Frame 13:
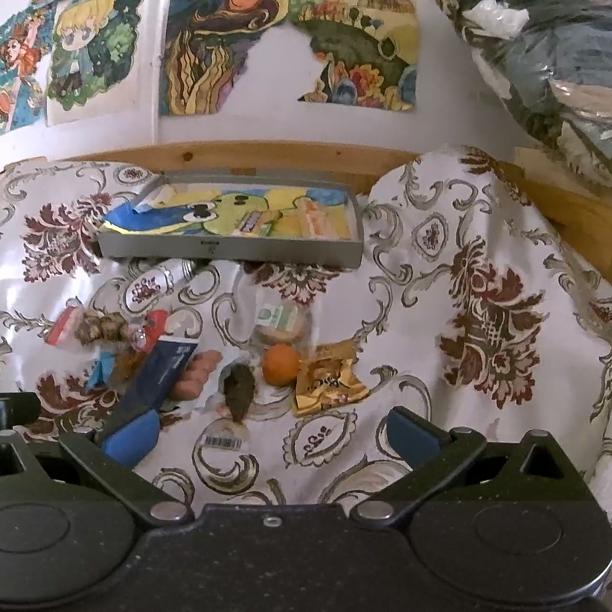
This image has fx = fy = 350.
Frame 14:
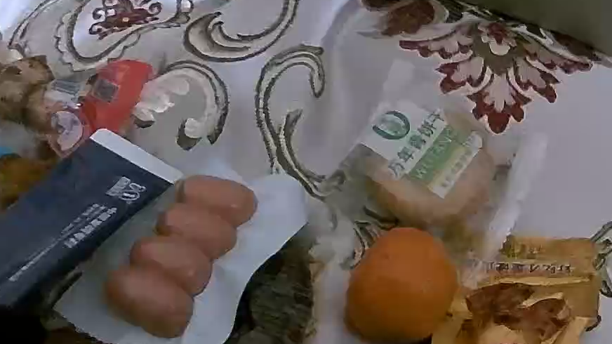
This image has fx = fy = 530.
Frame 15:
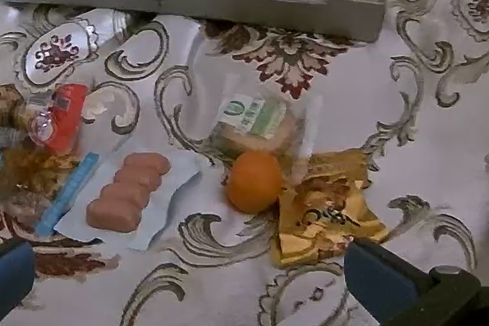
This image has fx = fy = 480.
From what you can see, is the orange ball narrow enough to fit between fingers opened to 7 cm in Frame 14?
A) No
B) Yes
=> B)
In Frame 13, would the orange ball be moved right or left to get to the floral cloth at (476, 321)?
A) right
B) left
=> A)
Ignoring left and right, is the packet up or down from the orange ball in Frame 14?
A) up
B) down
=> B)
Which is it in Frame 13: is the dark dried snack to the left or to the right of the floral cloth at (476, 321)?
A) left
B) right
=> A)
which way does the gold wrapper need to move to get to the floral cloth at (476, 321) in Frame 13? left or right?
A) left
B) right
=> B)
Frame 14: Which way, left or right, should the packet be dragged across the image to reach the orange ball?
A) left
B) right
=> A)
